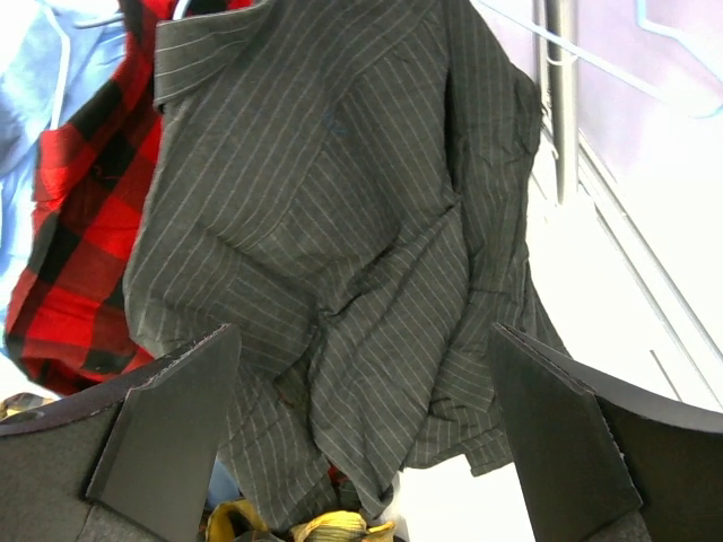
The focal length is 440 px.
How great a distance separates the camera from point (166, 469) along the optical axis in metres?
0.097

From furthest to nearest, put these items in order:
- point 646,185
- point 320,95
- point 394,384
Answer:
point 646,185, point 394,384, point 320,95

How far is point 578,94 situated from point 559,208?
0.170 metres

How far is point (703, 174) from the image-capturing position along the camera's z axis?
0.415 metres

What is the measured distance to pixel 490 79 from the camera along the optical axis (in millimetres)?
470

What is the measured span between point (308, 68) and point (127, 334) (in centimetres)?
24.7

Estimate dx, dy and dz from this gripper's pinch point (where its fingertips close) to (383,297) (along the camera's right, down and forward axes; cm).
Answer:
(2.0, 0.4, 32.0)

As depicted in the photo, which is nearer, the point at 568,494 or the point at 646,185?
the point at 568,494

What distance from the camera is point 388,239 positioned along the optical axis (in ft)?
1.500

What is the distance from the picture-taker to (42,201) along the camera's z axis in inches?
11.20

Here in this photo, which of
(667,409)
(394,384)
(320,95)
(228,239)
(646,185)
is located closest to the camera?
(667,409)

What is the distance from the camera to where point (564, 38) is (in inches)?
12.85

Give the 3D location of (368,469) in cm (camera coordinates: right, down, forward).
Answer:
(0.3, 19.2, 43.8)

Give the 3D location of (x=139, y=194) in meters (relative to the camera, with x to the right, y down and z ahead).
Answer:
(-0.174, -0.062, 0.337)

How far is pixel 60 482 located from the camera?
64 millimetres

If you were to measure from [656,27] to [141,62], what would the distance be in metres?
0.420

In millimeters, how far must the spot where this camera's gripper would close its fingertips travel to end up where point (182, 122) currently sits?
185

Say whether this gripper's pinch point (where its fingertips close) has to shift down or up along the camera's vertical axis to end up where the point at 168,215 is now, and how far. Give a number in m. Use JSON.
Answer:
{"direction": "up", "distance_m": 0.056}

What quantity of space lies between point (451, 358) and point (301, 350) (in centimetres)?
17.2

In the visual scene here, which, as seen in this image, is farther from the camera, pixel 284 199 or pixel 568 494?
pixel 284 199

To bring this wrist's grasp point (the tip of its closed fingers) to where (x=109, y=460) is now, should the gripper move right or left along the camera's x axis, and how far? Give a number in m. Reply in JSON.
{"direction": "left", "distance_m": 0.043}

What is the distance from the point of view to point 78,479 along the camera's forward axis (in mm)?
68

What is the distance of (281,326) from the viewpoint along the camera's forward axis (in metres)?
0.411

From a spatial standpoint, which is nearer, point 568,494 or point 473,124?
point 568,494

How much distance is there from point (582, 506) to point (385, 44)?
37.2 cm

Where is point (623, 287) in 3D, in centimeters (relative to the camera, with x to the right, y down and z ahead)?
(28.6, 1.3, 48.8)

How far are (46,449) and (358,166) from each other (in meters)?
0.352
